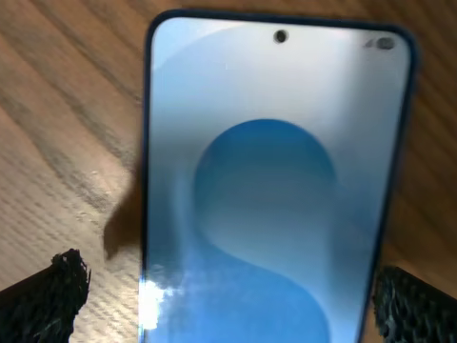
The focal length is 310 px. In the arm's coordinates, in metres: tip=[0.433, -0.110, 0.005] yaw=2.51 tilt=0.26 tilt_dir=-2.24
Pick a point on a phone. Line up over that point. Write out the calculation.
Phone: at (277, 90)
Going straight down, the gripper lands at: (226, 269)
Gap right in the picture ~ 0.015 m
Gap up in the picture ~ 0.057 m
Picture right, in the arm's axes = (cos(yaw), sin(yaw)) = (cos(2.51), sin(2.51)) = (-0.807, 0.590)
Picture up, in the arm's axes = (-sin(yaw), cos(yaw)) = (-0.590, -0.807)
Move = gap right * picture right + gap up * picture up = 0.015 * (-0.807, 0.590) + 0.057 * (-0.590, -0.807) = (-0.046, -0.037) m
New position = tip + move = (0.433, -0.110) + (-0.046, -0.037) = (0.387, -0.147) m
Distance to move = sqrt((-0.046)**2 + (-0.037)**2) = 0.059 m
Lined up to begin with (within 0.02 m)? 0.059 >= 0.02, so no
